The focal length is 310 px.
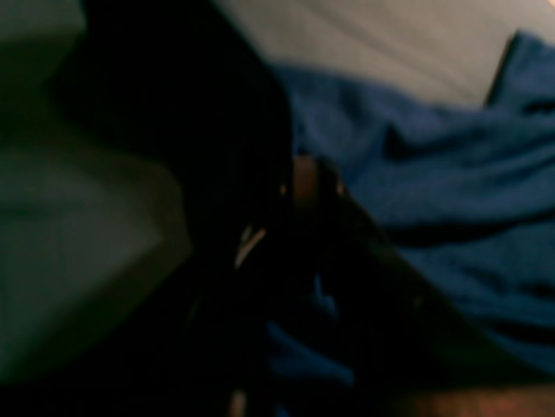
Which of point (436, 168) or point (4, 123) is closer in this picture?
point (4, 123)

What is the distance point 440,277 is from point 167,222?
130 mm

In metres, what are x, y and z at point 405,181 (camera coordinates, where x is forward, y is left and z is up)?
(0.162, -0.068, 0.014)

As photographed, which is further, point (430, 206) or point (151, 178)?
point (430, 206)

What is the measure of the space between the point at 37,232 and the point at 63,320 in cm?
2.6

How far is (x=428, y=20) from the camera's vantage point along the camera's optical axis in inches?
8.05

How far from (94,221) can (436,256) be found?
0.151 meters

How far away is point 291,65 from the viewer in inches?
5.77

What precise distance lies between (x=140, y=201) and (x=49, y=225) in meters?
0.025

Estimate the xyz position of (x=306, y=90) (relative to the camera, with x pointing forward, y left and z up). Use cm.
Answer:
(14.7, -1.4, 5.5)

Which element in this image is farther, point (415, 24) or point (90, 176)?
point (415, 24)

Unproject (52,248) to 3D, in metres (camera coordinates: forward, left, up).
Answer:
(0.095, 0.064, -0.012)

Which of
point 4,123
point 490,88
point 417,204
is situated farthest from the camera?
point 490,88

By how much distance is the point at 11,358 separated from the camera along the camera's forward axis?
0.278ft

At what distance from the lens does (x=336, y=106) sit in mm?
153

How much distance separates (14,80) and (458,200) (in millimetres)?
197

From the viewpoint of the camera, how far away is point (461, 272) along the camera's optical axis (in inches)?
6.21

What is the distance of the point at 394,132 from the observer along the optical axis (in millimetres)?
161

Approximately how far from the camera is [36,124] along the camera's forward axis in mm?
104

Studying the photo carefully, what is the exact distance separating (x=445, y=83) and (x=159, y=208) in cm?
19.1

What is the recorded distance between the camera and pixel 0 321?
86mm

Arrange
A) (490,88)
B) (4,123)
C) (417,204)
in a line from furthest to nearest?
(490,88) → (417,204) → (4,123)

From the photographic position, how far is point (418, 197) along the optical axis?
0.159 m
